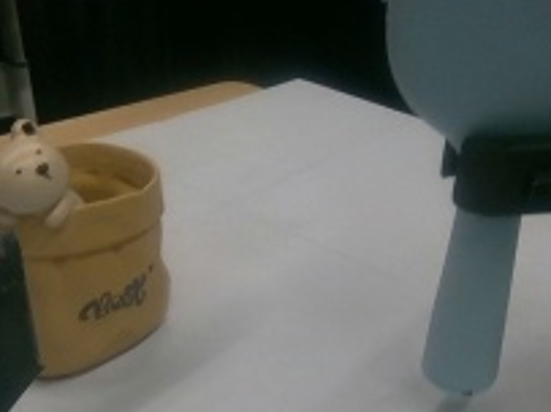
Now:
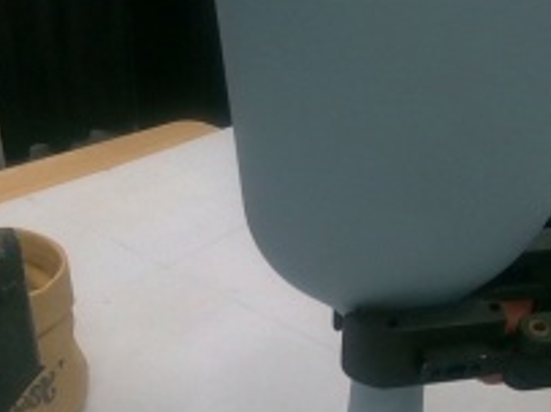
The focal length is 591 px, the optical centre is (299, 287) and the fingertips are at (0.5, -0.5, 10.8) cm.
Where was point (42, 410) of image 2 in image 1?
[133, 310]
